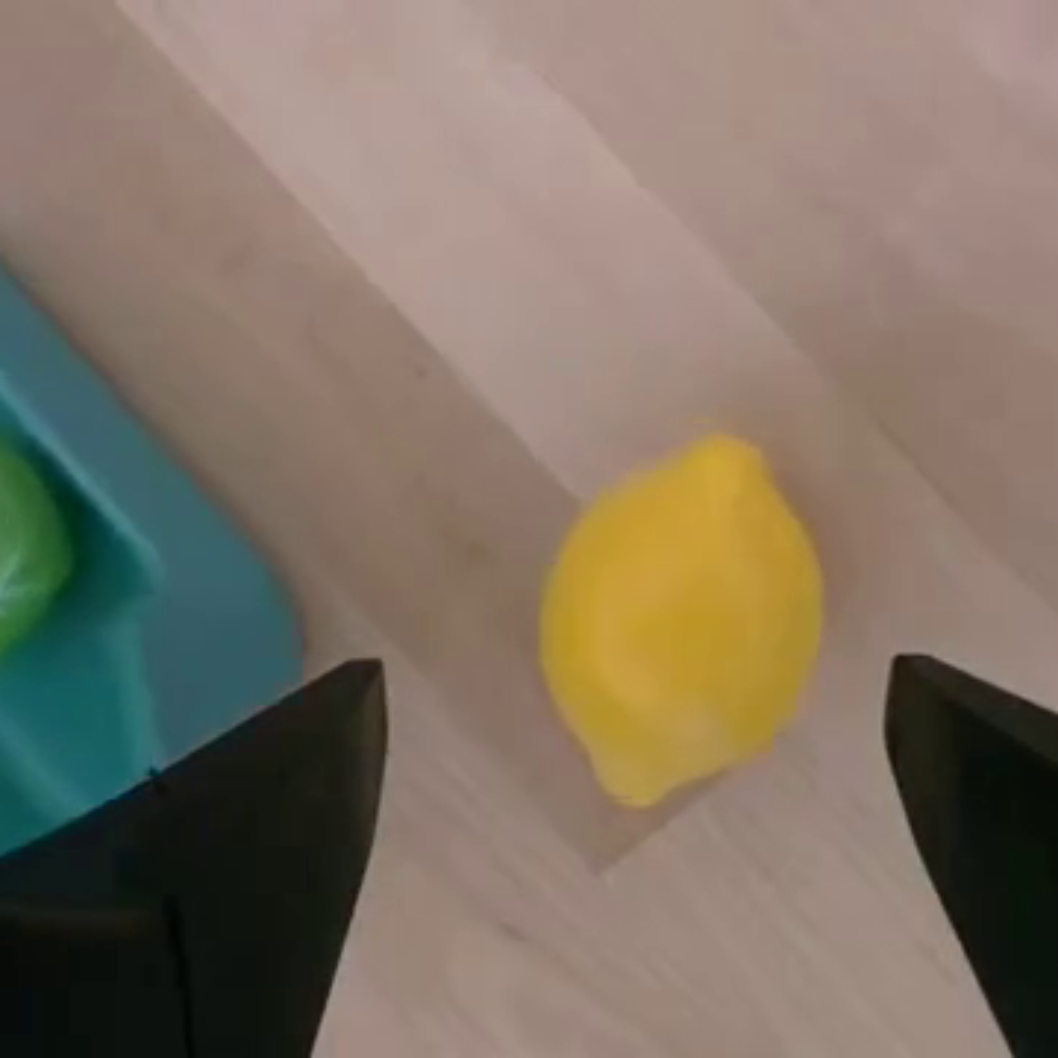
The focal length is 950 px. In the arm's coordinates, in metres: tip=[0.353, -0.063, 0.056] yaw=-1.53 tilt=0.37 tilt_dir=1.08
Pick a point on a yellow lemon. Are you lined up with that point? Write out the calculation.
Yellow lemon: pixel (686, 592)
Spot straight below the gripper: (679, 631)
Error right in the image ≈ 0.000 m
Error up in the image ≈ 0.006 m
Image right, in the arm's axes = (cos(yaw), sin(yaw)) = (cos(-1.53), sin(-1.53)) = (0.041, -0.999)
Image up, in the arm's axes = (-sin(yaw), cos(yaw)) = (0.999, 0.041)
Move = error right × image right + error up × image up = 0.000 × (0.041, -0.999) + 0.006 × (0.999, 0.041) = (0.006, 0.000) m
Target = tip + move = (0.353, -0.063) + (0.006, 0.000) = (0.359, -0.063) m
Length of the move = √(0.006² + 0.000²) = 0.006 m
Lined up (within 0.02 m)? 0.006 < 0.02, so yes
